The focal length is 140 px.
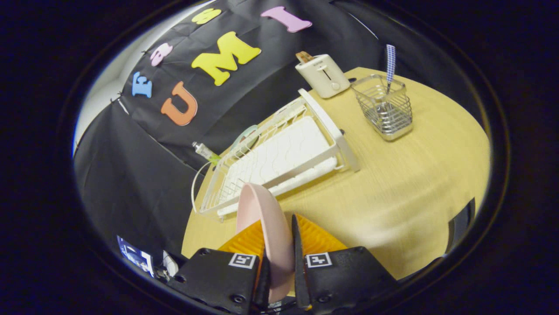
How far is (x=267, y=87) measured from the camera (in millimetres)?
657

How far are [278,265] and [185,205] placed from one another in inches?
42.83

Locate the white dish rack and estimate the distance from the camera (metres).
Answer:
(279, 155), 0.382 metres

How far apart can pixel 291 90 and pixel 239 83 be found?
29.1cm

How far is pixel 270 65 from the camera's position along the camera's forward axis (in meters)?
0.562

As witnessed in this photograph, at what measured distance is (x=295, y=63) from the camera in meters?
0.549

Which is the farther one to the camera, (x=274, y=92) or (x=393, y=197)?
(x=274, y=92)

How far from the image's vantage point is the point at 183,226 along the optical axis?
2.372ft

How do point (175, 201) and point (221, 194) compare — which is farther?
point (175, 201)

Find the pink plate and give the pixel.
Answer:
(264,218)

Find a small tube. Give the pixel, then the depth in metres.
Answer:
(205, 152), 0.638 metres

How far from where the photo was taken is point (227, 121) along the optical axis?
2.606 feet

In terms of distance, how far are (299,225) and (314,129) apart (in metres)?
0.291

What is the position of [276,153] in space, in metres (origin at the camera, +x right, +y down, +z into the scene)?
(-0.021, -0.026, 0.402)

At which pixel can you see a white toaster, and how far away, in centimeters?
(323,75), 34.9 centimeters

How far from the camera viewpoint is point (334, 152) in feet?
0.639

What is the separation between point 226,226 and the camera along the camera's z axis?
1.214ft

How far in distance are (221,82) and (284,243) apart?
0.855 m

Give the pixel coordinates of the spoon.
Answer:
(390, 65)

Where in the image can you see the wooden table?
(410,183)

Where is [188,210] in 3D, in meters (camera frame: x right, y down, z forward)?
(-0.719, 0.425, 0.826)

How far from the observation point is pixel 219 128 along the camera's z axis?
0.826 m

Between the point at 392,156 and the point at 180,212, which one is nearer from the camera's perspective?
the point at 392,156
